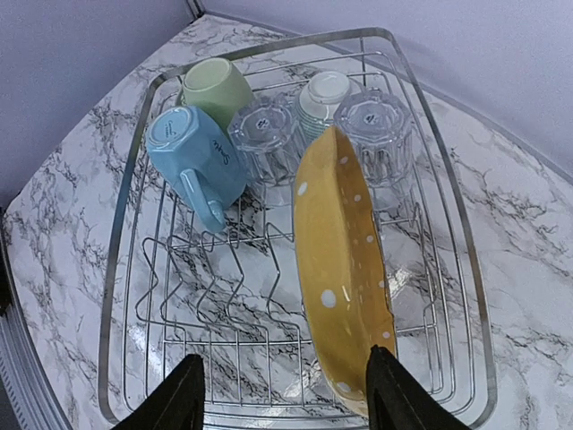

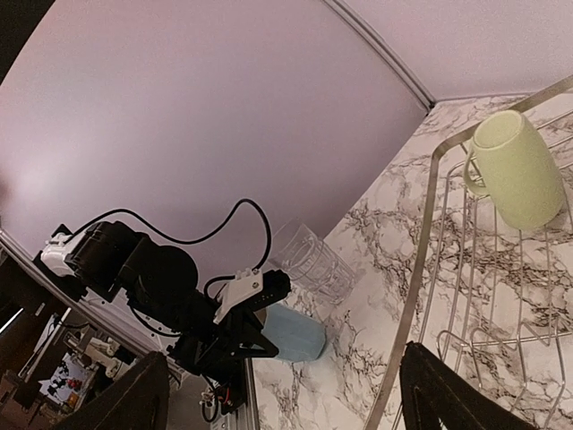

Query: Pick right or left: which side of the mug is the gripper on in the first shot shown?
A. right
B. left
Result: A. right
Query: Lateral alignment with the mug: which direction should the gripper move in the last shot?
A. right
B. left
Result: A. right
